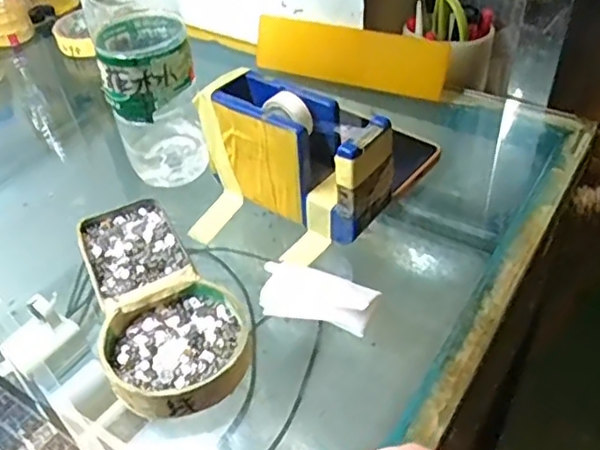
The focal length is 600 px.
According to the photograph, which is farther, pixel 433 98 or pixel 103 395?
pixel 433 98

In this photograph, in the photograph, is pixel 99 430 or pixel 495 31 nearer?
pixel 99 430

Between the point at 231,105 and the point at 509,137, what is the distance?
11.01 inches

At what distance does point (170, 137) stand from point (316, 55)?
17.9cm

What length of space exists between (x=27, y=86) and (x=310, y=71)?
1.207 feet

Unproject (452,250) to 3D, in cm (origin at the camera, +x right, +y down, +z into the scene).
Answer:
(16.2, 2.7, 64.0)

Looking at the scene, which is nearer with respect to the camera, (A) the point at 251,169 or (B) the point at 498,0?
(A) the point at 251,169

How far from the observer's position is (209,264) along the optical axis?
64.5 cm

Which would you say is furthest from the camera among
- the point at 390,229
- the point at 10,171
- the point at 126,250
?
the point at 10,171

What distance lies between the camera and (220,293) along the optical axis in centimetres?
36.8

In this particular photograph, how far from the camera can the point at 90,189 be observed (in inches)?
29.64

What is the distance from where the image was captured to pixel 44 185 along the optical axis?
2.553 feet

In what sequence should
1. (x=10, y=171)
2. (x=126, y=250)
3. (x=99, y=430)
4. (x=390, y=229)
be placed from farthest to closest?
1. (x=10, y=171)
2. (x=390, y=229)
3. (x=126, y=250)
4. (x=99, y=430)

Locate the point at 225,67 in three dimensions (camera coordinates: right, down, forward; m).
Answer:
(-0.084, -0.176, 0.675)

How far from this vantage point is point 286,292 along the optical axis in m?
0.372

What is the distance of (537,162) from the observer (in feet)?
1.808

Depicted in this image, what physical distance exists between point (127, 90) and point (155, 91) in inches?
0.73

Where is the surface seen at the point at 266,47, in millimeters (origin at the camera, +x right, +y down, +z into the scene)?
(-33, -176, 597)

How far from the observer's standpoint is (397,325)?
1.859ft

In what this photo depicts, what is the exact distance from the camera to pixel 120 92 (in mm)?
411

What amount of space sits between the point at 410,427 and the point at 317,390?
0.228 meters

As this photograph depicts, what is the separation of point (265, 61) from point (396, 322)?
0.937 feet

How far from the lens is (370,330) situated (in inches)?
22.02
